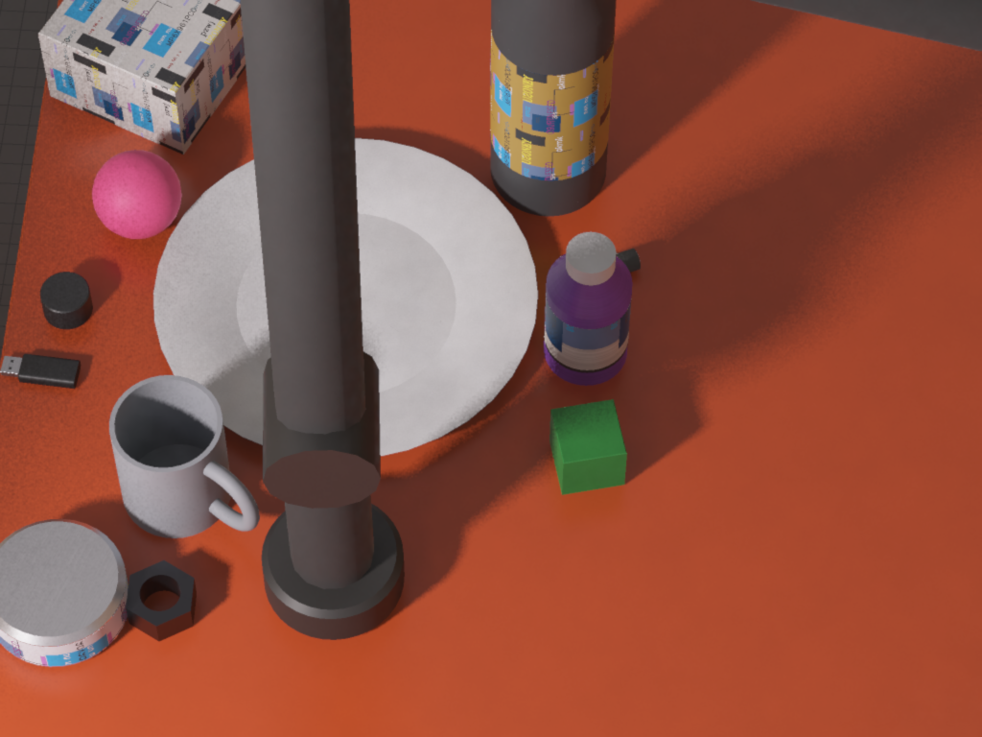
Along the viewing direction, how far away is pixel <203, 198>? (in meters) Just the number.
2.01
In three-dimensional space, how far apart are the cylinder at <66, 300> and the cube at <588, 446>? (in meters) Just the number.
0.35
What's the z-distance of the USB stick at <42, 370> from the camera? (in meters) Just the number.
1.94
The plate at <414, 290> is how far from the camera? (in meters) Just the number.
1.98
